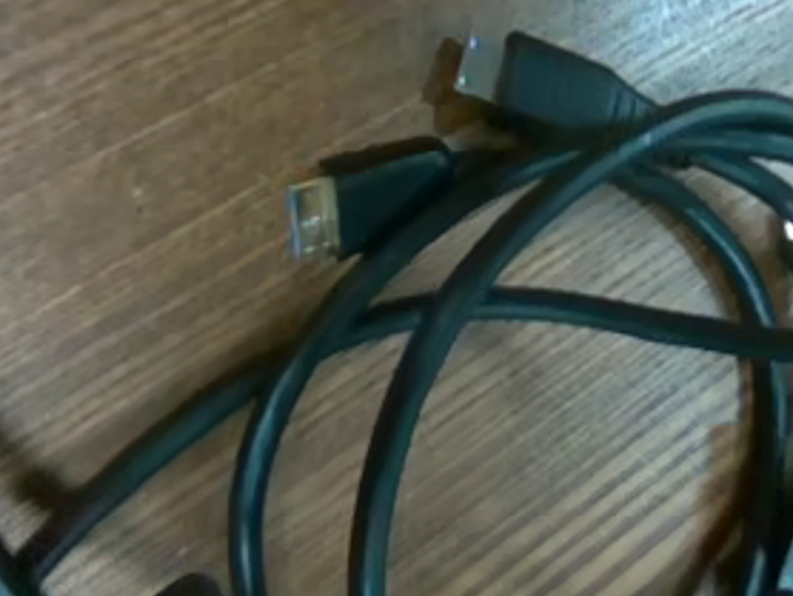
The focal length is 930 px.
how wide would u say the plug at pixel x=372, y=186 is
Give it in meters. The estimated width of the plug at pixel x=372, y=186 is 0.014 m.
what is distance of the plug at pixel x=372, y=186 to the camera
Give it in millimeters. From the lens, the plug at pixel x=372, y=186 is about 142 mm away.
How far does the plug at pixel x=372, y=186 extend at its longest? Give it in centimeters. A ruler laid along the plug at pixel x=372, y=186 would read about 2.6 cm.
